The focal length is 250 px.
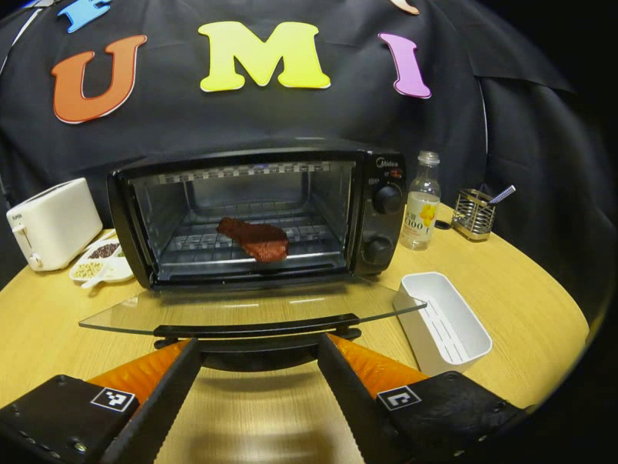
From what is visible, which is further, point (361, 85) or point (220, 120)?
point (361, 85)

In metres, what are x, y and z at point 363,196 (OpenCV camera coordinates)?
(0.061, -0.043, 0.262)

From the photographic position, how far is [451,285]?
258 mm

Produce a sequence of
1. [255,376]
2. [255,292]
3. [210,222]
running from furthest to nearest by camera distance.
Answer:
[210,222]
[255,292]
[255,376]

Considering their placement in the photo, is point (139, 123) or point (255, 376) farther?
point (139, 123)

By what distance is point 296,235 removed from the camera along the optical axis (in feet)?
1.17

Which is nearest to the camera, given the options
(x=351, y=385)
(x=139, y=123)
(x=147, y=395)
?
(x=147, y=395)

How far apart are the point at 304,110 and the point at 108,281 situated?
61.2 cm

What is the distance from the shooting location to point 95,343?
0.18 metres

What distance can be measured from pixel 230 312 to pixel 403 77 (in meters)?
0.84

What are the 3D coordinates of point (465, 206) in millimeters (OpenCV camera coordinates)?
(353, -65, 464)

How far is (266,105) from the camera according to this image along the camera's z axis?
21.16 inches

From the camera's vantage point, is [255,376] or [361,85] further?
[361,85]

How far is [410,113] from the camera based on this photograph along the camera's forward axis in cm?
64.8

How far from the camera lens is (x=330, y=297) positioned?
0.996 feet

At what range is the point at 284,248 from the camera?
0.29m

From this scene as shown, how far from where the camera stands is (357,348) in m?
0.12

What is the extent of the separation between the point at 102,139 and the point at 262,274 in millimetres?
580

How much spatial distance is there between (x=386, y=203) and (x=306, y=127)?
431 millimetres

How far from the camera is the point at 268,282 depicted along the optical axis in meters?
0.30

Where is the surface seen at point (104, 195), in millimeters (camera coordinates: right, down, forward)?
(-528, -119, 472)

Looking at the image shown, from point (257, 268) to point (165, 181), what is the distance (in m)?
0.16

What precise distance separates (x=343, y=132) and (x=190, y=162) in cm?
51.7
